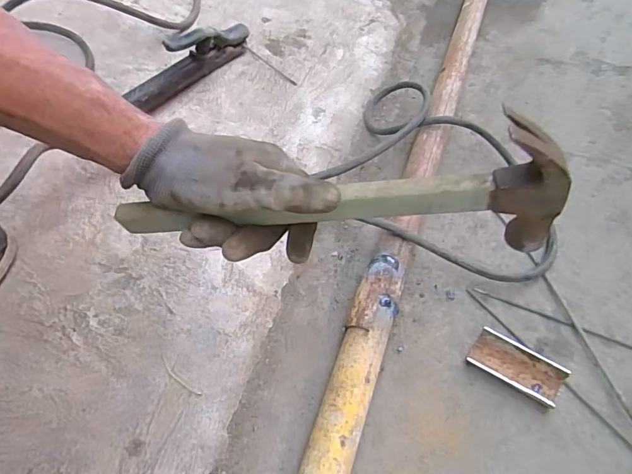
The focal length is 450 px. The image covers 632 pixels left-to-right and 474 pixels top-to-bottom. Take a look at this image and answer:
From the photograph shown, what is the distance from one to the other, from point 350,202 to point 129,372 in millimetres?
328

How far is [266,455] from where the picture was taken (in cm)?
47.5

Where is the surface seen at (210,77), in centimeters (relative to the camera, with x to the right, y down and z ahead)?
(-17.6, -26.8, 75.4)

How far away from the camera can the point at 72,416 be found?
0.45m

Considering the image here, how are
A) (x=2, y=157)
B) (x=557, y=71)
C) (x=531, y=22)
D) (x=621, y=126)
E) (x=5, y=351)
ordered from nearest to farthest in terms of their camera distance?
1. (x=5, y=351)
2. (x=2, y=157)
3. (x=621, y=126)
4. (x=557, y=71)
5. (x=531, y=22)

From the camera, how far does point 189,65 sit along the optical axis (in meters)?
0.71

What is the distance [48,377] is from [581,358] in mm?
600

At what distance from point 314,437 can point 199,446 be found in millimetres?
122

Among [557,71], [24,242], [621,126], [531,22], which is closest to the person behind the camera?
[24,242]

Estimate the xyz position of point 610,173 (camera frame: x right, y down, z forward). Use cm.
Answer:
(48.3, -10.5, 73.8)

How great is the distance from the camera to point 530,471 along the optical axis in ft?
1.53

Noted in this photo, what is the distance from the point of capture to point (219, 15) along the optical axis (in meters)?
0.89

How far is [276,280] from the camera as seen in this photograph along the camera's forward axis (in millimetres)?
591

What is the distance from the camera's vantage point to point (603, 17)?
1068 millimetres

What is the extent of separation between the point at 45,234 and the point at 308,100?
45.0cm

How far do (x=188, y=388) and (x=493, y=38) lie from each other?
3.148 ft

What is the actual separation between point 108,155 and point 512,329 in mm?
499

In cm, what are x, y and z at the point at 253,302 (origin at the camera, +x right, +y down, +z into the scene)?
(-7.8, 8.3, 56.4)

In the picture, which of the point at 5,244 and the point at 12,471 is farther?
the point at 5,244

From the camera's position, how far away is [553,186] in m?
0.28

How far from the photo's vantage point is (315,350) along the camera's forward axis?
545 mm

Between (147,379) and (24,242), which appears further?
(24,242)
